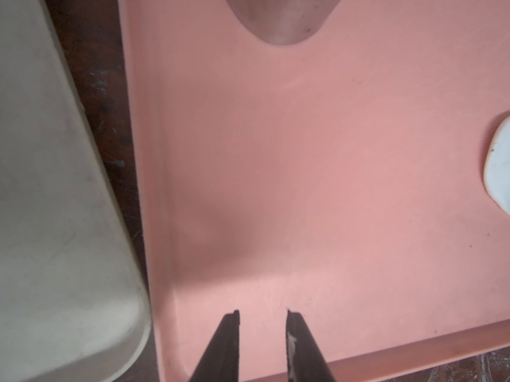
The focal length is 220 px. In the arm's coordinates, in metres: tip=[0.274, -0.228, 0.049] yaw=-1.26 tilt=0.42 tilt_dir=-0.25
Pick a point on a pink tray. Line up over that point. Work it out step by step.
Pink tray: pixel (317, 205)
Spot straight below the gripper: (247, 284)
Gap right in the image ≈ 0.042 m
Gap up in the image ≈ 0.041 m
Image right, in the arm's axes = (cos(yaw), sin(yaw)) = (cos(-1.26), sin(-1.26)) = (0.306, -0.952)
Image up, in the arm's axes = (-sin(yaw), cos(yaw)) = (0.952, 0.306)
Move = gap right × image right + gap up × image up = 0.042 × (0.306, -0.952) + 0.041 × (0.952, 0.306) = (0.052, -0.027) m
Target = tip + move = (0.274, -0.228) + (0.052, -0.027) = (0.326, -0.255) m
Distance to move = √(0.052² + (-0.027)²) = 0.059 m
Lined up before the move (within 0.02 m)? 0.059 ≥ 0.02, so no
